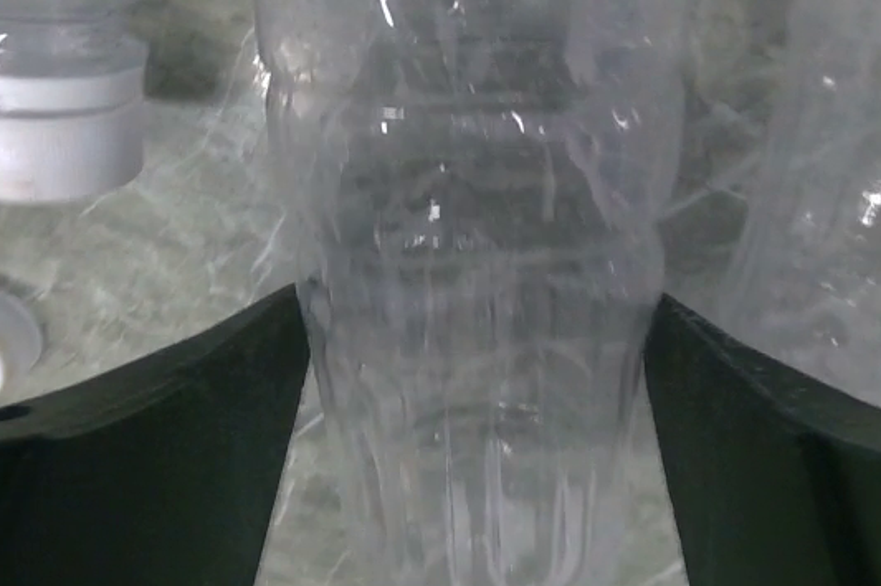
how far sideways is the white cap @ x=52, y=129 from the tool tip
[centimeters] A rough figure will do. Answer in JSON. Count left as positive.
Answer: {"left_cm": 6}
